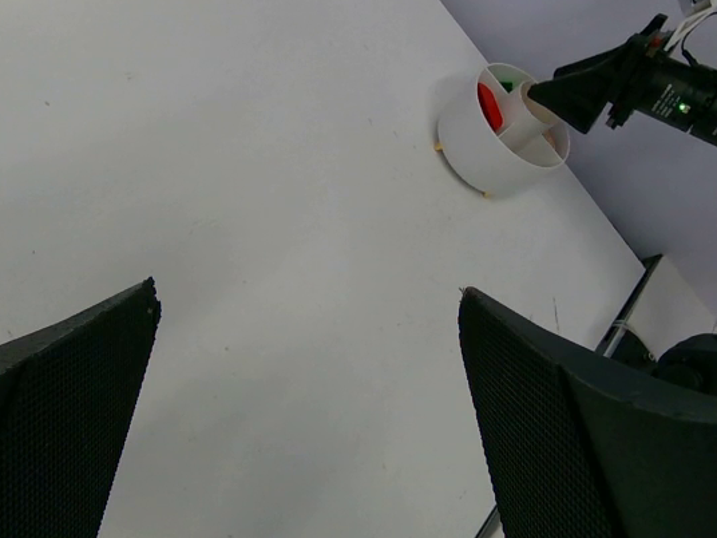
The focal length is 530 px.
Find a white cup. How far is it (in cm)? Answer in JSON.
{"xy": [495, 167], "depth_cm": 61.5}
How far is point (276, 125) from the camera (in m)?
0.569
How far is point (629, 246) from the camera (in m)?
0.836
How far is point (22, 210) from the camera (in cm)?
41.7
